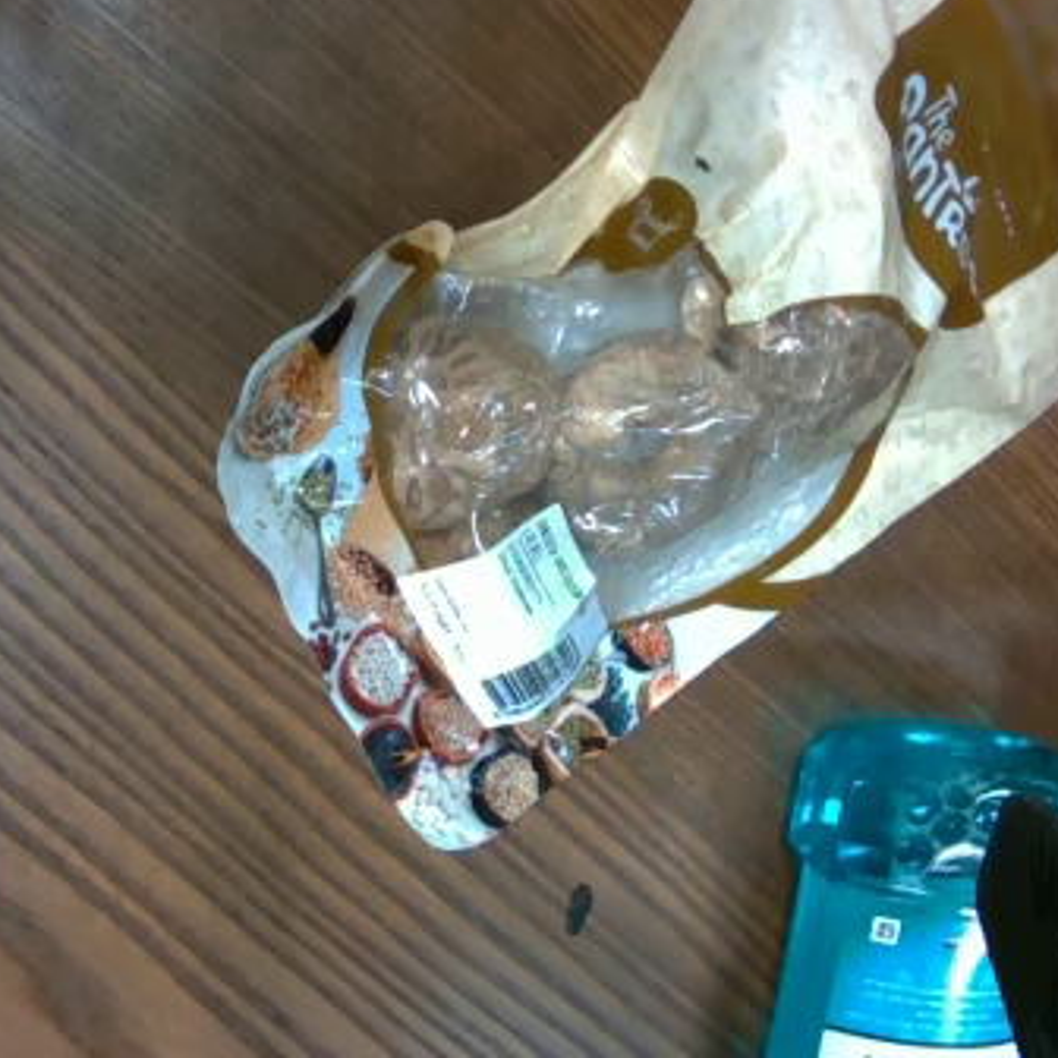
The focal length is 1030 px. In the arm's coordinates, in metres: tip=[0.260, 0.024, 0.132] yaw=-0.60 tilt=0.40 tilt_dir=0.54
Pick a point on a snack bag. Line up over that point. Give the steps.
Snack bag: at (621, 398)
Going straight down, the gripper lands at: (369, 597)
Gap right in the image ≈ 0.051 m
Gap up in the image ≈ 0.043 m
Image right, in the arm's axes = (cos(yaw), sin(yaw)) = (cos(-0.60), sin(-0.60)) = (0.825, -0.565)
Image up, in the arm's axes = (-sin(yaw), cos(yaw)) = (0.565, 0.825)
Move = gap right * image right + gap up * image up = 0.051 * (0.825, -0.565) + 0.043 * (0.565, 0.825) = (0.066, 0.007) m
Goal = tip + move = (0.260, 0.024) + (0.066, 0.007) = (0.326, 0.031) m
Distance to move = sqrt(0.066^2 + 0.007^2) = 0.066 m
Lined up to begin with (within 0.02 m)? 0.066 >= 0.02, so no
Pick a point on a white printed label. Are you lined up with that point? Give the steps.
White printed label: at (505, 606)
Going straight down, the gripper lands at: (369, 597)
Gap right in the image ≈ 0.029 m
Gap up in the image ≈ -0.001 m
Image right, in the arm's axes = (cos(yaw), sin(yaw)) = (cos(-0.60), sin(-0.60)) = (0.825, -0.565)
Image up, in the arm's axes = (-sin(yaw), cos(yaw)) = (0.565, 0.825)
Move = gap right * image right + gap up * image up = 0.029 * (0.825, -0.565) + (-0.001) * (0.565, 0.825) = (0.023, -0.017) m
Goal = tip + move = (0.260, 0.024) + (0.023, -0.017) = (0.283, 0.007) m
Distance to move = sqrt(0.023^2 + (-0.017)^2) = 0.029 m
Lined up (within 0.02 m)? 0.029 >= 0.02, so no
